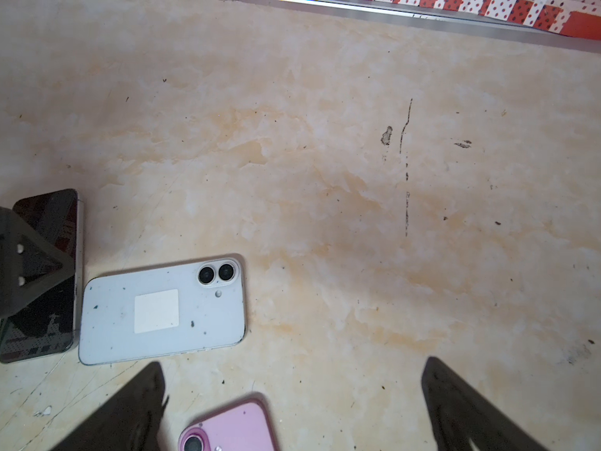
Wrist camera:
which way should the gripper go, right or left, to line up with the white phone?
left

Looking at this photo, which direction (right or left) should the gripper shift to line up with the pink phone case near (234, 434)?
left

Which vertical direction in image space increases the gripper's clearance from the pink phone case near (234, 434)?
up

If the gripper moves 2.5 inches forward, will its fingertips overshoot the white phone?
no

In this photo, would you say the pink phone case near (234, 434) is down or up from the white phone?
down

